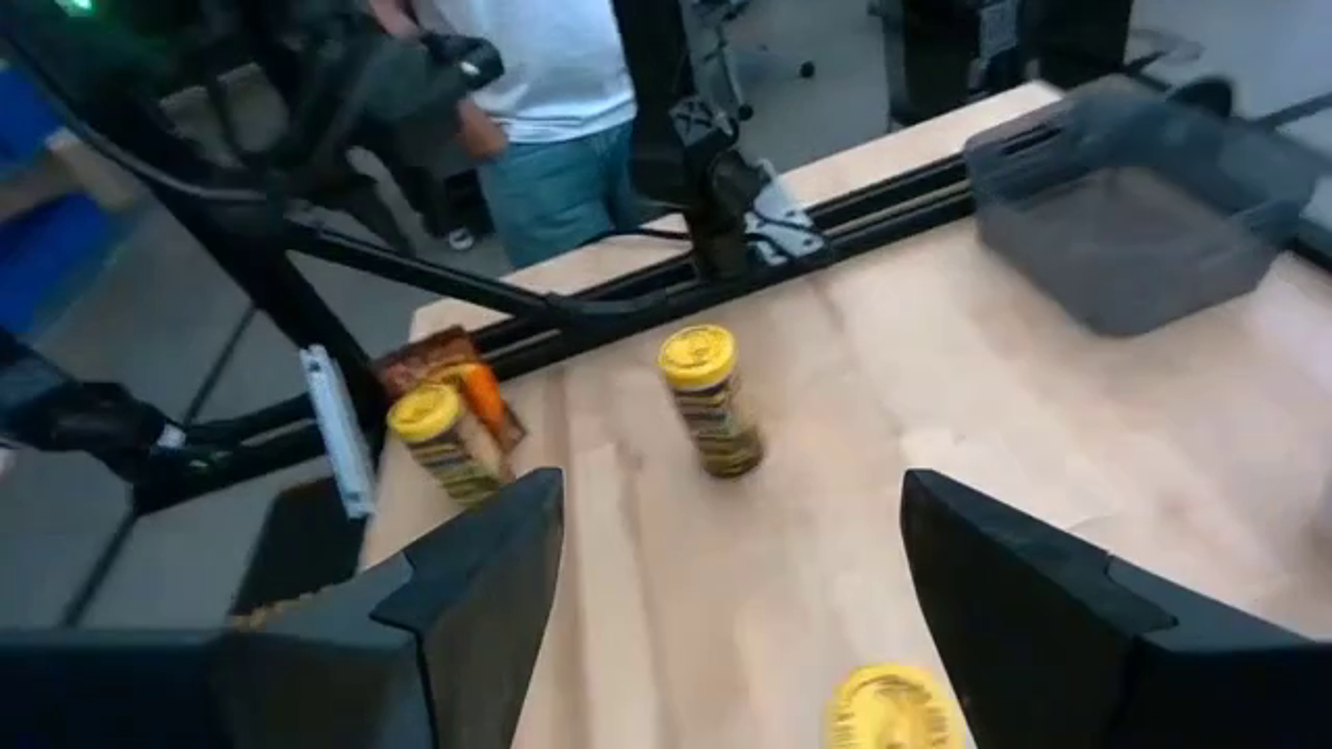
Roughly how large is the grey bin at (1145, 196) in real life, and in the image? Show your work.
Real size ≈ 21.6 cm
Edges: (983, 133), (1265, 273)
Apparent size = √((1265 - 983)² + (273 - 133)²) = 315 px
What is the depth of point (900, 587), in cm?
38.7
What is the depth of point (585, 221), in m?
1.221
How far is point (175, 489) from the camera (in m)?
0.667
